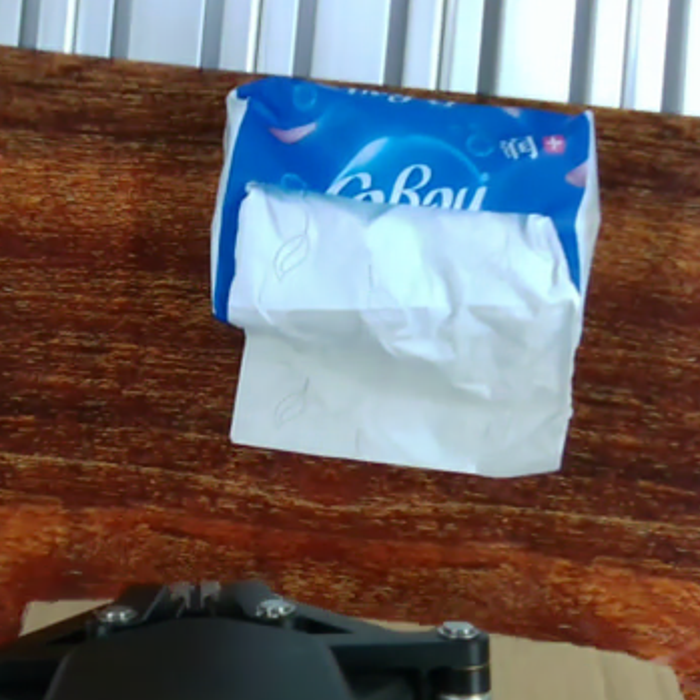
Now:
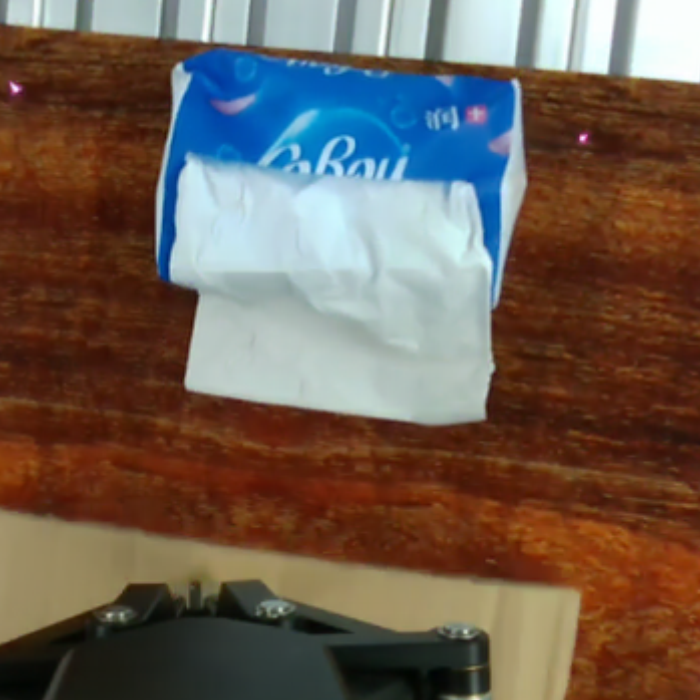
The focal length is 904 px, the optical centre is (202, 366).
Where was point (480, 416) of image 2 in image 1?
[553, 466]
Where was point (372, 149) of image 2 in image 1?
[448, 178]
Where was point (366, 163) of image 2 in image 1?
[442, 192]
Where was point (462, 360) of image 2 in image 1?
[537, 404]
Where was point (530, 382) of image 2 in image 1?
[597, 429]
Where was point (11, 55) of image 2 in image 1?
[41, 81]
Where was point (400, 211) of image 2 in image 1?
[480, 243]
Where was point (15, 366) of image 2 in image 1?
[40, 419]
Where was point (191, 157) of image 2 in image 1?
[253, 186]
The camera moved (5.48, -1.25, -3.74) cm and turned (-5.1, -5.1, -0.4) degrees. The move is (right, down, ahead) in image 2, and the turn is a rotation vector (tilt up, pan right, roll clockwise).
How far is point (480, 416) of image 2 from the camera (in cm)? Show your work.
Match in image 1: (553, 466)
Lens distortion: small
With the camera's turn undone = (553, 466) rotated by (5.1, 5.1, 0.4) degrees = (646, 390)
Shift in x = 646 - 480 = 166 px
Pixels from centre = 646 - 202 = 444 px
Depth = (focal length * move right - pixels from centre * move ahead) / shift = (904 * 5.48 - 444 * (-3.74)) / 166 = (4953.92 - (-1660.56)) / 166 = 6614.48 / 166 = 39.8 cm
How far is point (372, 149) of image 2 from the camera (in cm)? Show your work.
Match in image 1: (448, 178)
Lens distortion: small
With the camera's turn undone = (448, 178) rotated by (5.1, 5.1, 0.4) degrees = (545, 87)
Shift in x = 545 - 372 = 173 px
Pixels from centre = 545 - 202 = 343 px
Depth = (focal length * move right - pixels from centre * move ahead) / shift = (904 * 5.48 - 343 * (-3.74)) / 173 = (4953.92 - (-1282.82)) / 173 = 6236.74 / 173 = 36.1 cm
